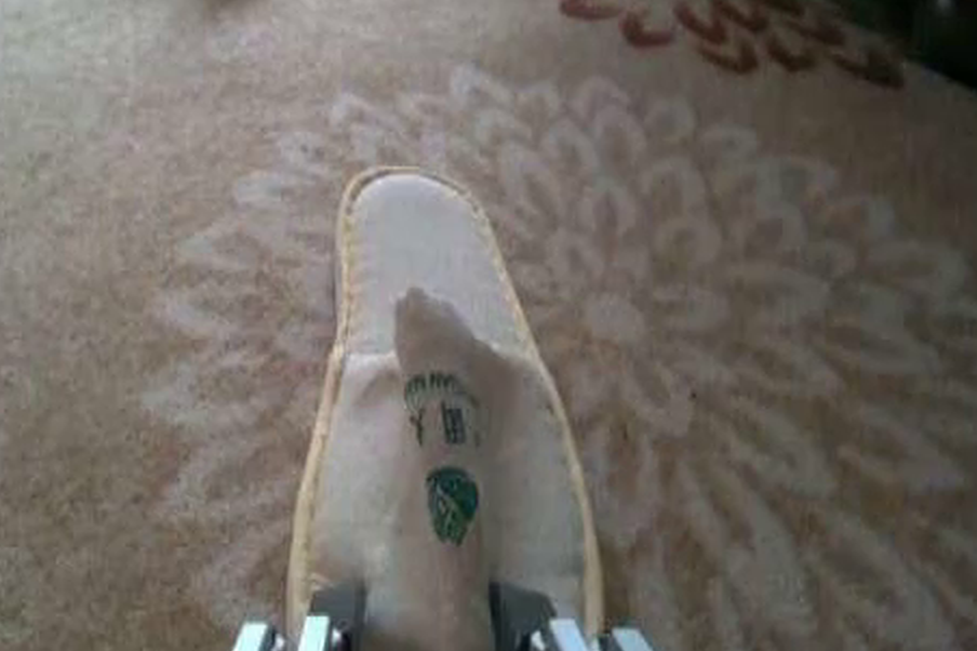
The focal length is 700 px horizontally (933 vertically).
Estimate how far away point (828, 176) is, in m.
0.428
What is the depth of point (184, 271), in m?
0.336
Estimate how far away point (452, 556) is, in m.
0.208
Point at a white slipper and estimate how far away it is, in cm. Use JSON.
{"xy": [444, 487], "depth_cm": 21.6}
